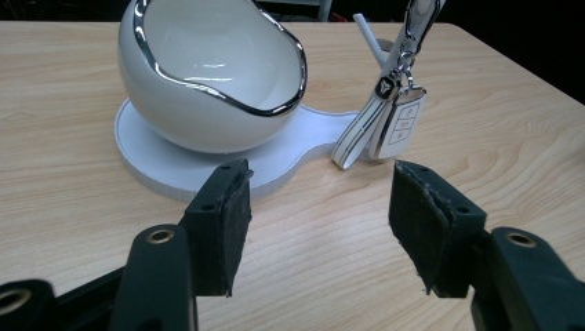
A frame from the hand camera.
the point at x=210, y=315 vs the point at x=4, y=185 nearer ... the point at x=210, y=315
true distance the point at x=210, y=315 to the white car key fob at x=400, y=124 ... 21 centimetres
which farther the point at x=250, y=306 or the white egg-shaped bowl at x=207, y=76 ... the white egg-shaped bowl at x=207, y=76
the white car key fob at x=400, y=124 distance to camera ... 26 centimetres
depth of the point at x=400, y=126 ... 26 centimetres
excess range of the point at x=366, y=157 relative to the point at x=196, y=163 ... 6 centimetres
